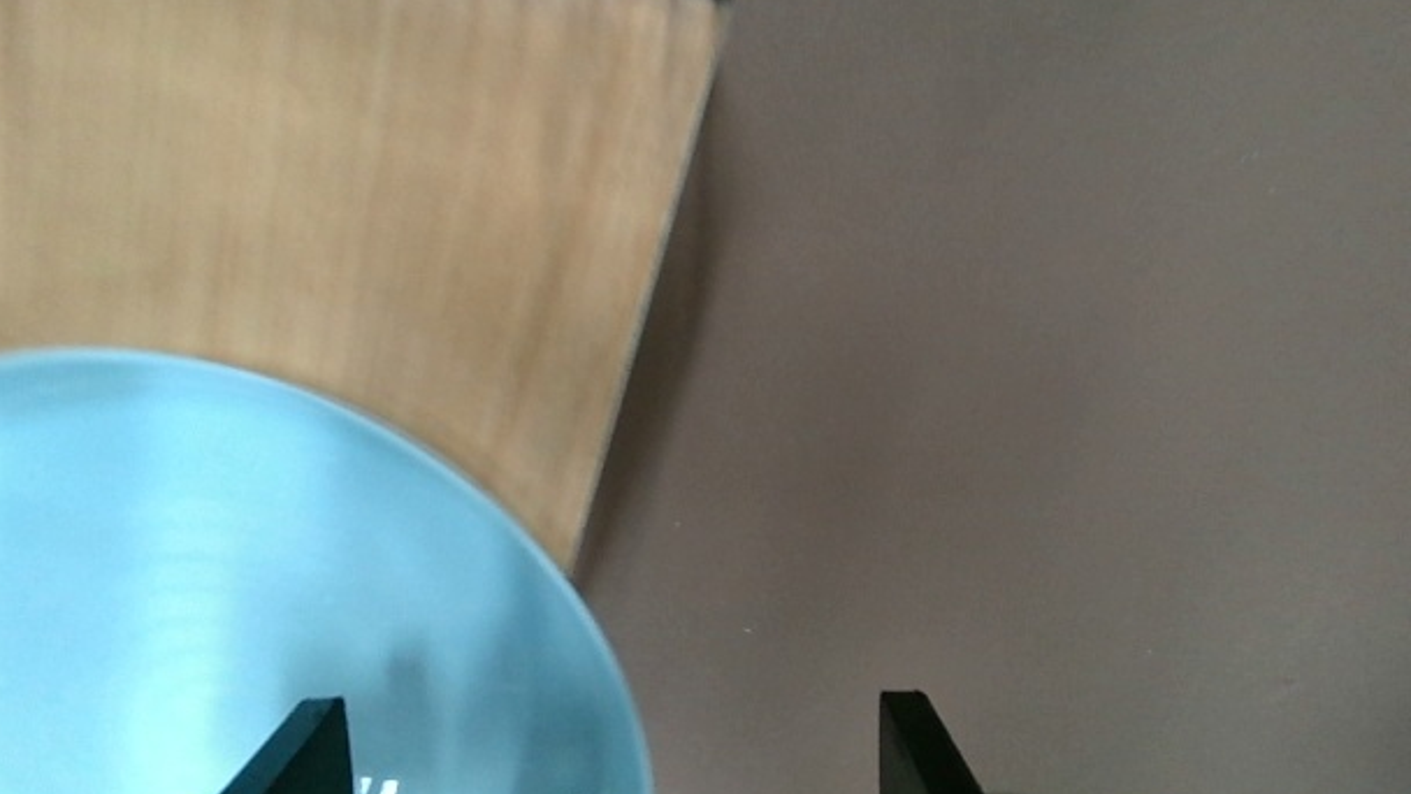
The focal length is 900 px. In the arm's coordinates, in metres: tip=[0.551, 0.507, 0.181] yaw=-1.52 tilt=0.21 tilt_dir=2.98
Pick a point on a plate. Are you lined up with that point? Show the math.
Plate: pixel (182, 546)
Spot straight below the gripper: (620, 672)
Error right in the image ≈ -0.083 m
Error up in the image ≈ 0.026 m
Image right, in the arm's axes = (cos(yaw), sin(yaw)) = (cos(-1.52), sin(-1.52)) = (0.051, -0.999)
Image up, in the arm's axes = (-sin(yaw), cos(yaw)) = (0.999, 0.051)
Move = error right × image right + error up × image up = -0.083 × (0.051, -0.999) + 0.026 × (0.999, 0.051) = (0.022, 0.084) m
Goal = tip + move = (0.551, 0.507) + (0.022, 0.084) = (0.573, 0.591) m
Length of the move = √(0.022² + 0.084²) = 0.087 m
Lined up (within 0.02 m)? 0.087 ≥ 0.02, so no
